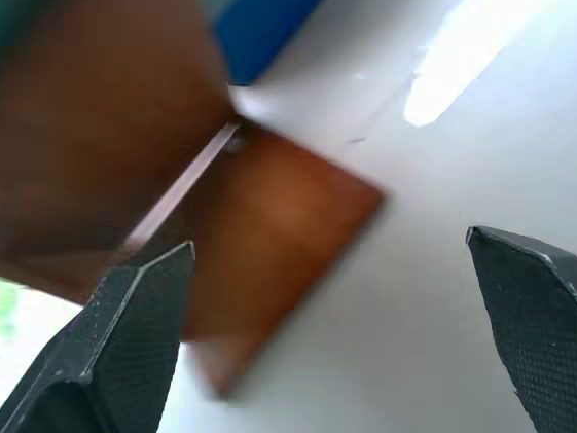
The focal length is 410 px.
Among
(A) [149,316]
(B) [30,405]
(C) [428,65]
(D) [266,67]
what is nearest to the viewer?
(B) [30,405]

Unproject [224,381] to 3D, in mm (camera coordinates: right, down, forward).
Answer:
(-32, 82, 199)

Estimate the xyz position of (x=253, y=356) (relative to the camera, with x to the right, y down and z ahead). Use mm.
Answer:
(-17, 70, 199)

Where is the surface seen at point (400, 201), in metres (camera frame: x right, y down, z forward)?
(0.057, -0.008, 0.206)

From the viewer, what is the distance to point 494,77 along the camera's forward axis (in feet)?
0.727

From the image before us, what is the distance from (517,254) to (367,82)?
0.747 feet

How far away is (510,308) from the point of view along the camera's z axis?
8.1 cm

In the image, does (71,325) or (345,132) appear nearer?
(71,325)

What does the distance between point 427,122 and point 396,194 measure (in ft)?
0.173

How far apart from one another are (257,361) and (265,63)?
0.290 m

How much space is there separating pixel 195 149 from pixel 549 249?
0.301m

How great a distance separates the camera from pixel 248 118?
340mm

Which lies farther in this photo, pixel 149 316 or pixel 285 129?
pixel 285 129

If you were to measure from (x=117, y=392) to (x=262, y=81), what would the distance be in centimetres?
33.5

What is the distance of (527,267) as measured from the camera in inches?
2.98

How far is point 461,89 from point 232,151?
171mm

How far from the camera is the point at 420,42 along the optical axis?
276 mm

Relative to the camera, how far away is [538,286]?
2.84 inches

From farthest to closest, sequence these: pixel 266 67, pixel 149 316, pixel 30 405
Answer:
pixel 266 67 > pixel 149 316 > pixel 30 405

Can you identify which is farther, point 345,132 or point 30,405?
point 345,132

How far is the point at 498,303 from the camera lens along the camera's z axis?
87 mm

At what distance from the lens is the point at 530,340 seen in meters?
0.074

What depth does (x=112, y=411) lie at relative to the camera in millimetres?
60
